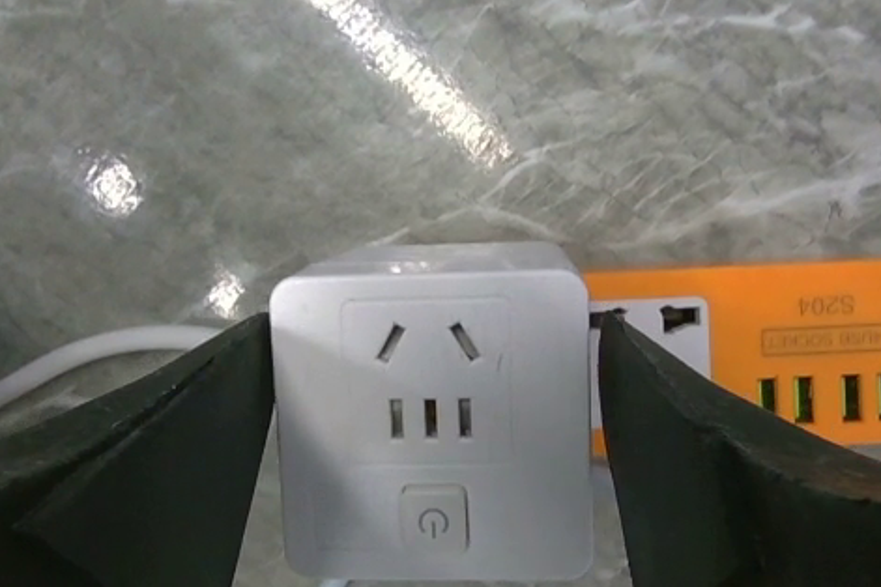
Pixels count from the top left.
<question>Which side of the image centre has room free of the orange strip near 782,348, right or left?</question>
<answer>Left.</answer>
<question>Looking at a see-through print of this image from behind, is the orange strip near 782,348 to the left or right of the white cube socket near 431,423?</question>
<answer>Left.</answer>
